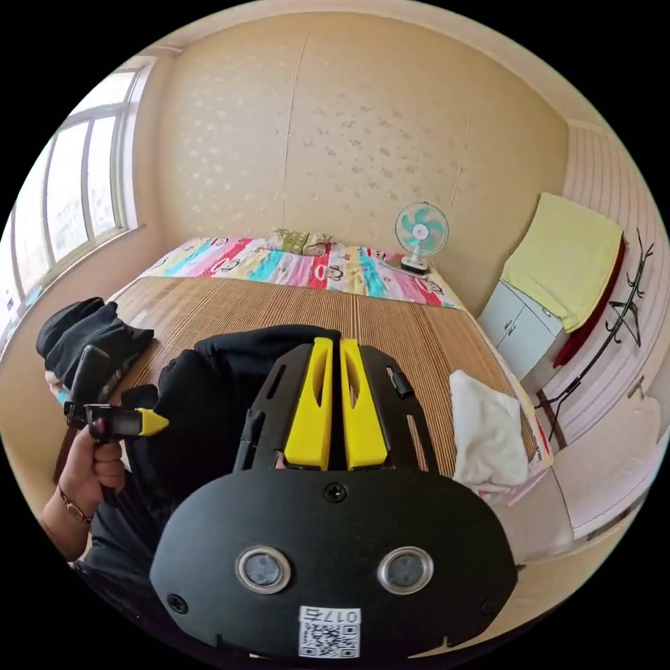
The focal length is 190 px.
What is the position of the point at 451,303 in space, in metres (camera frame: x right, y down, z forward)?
(0.744, -0.247, 1.120)

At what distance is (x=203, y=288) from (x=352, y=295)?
2.821 feet

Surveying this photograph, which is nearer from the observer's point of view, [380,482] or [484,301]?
[380,482]

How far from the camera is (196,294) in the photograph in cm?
89.3

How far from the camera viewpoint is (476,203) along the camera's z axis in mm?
1240

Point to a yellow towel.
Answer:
[565, 259]

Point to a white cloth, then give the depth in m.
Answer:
(488, 426), 0.449 m

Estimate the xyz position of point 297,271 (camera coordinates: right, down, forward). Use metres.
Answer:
(-0.250, -0.449, 1.199)

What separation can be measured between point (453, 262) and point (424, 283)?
73.7cm

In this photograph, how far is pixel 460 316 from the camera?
3.341 ft

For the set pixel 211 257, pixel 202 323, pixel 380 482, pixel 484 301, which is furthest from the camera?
pixel 484 301

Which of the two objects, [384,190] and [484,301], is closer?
[384,190]

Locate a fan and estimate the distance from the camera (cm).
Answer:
[421, 234], 126.4 cm

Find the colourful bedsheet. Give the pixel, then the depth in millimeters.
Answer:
[292,265], 1264 millimeters

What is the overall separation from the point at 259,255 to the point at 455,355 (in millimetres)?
1431

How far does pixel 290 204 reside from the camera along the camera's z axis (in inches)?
54.78

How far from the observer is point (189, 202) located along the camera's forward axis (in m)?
1.293

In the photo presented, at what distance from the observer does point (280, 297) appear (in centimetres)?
95.5

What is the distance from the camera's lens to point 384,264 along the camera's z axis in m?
1.449

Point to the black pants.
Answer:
(202,398)

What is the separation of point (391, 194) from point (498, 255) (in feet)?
4.313

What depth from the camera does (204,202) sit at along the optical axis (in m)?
1.315
